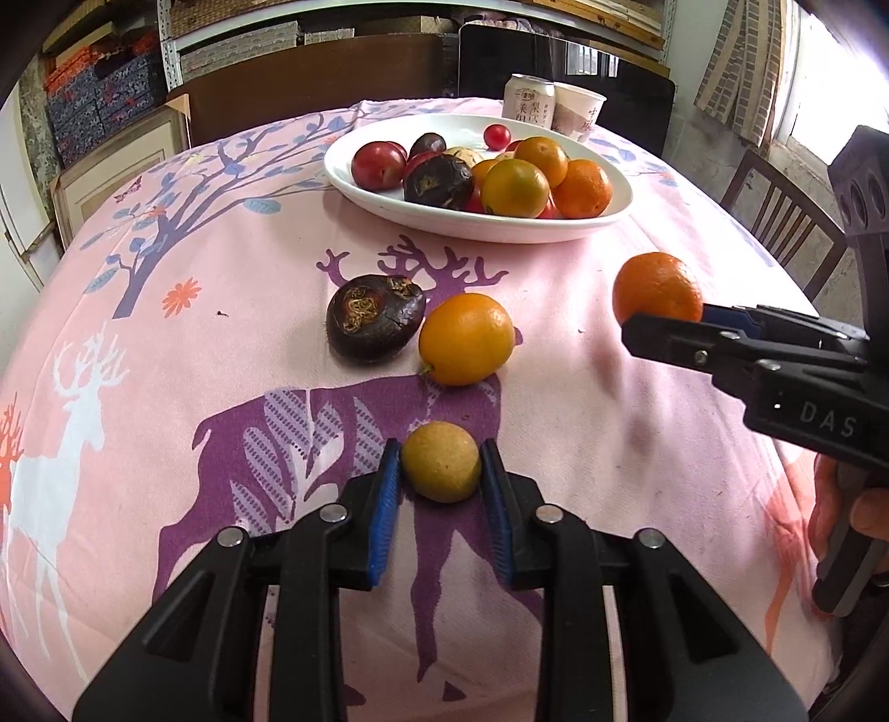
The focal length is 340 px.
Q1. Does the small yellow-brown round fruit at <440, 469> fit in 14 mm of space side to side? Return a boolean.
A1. False

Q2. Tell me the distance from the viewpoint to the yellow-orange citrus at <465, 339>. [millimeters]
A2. ~125 mm

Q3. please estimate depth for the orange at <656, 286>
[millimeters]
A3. ~116 mm

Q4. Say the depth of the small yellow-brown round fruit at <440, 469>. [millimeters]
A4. ~106 mm

